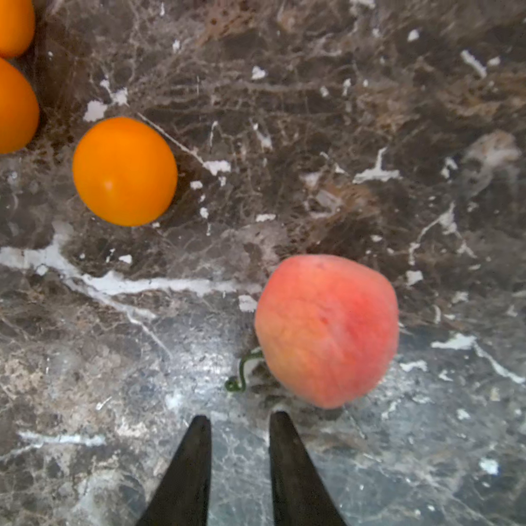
How far should the fingers shift up or down, in the wrist frame, to be in line with the loose pink fruit at (327, 329)?
Options: up: 4.3 cm | down: 4.3 cm

up: 4.3 cm

Could you work out how far sideways the hand has to go to line up with the loose pink fruit at (327, 329)?
Options: right: 2.0 cm | left: 2.0 cm

right: 2.0 cm

